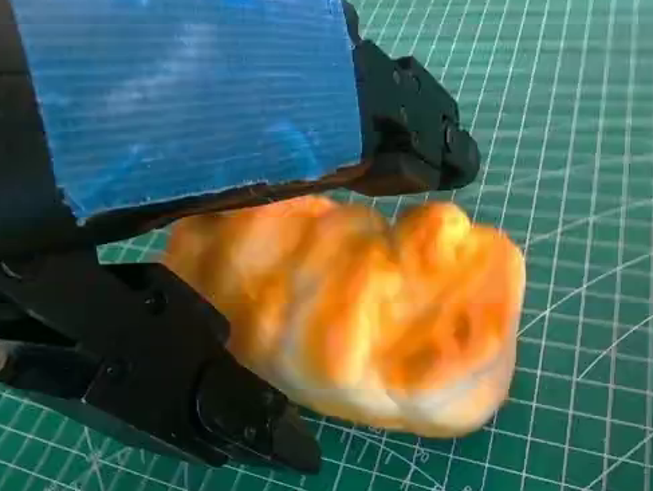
distance camera to the surface at (579, 479) (mm) = 124
nearer of the surface at (573, 407) and the surface at (24, 486) = surface at (573, 407)
the surface at (621, 377) range from camera (mm) = 136
the surface at (488, 456) camera depth (mm) = 134
the surface at (579, 428) camera range (mm) = 132
